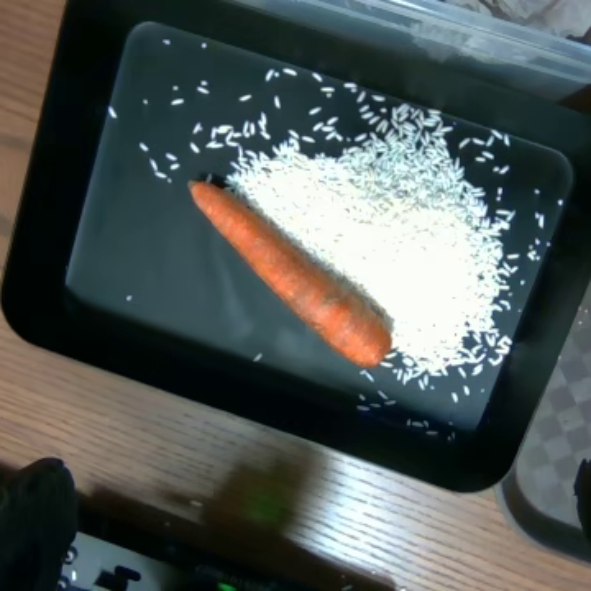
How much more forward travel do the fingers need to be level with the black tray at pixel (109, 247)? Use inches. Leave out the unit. 8.2
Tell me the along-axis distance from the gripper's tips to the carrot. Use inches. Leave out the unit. 6.7
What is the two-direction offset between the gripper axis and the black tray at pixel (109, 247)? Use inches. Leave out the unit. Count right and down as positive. -4.7, 1.4
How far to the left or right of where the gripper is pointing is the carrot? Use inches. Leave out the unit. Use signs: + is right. -0.1
